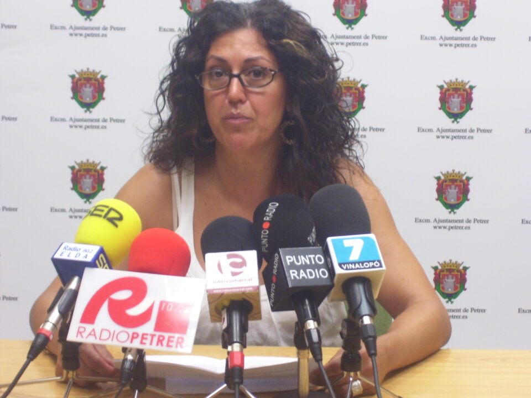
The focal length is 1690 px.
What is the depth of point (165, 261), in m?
2.228
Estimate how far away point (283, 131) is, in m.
2.842
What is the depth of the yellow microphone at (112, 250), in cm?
233.0
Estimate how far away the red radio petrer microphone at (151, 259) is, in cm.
227.0
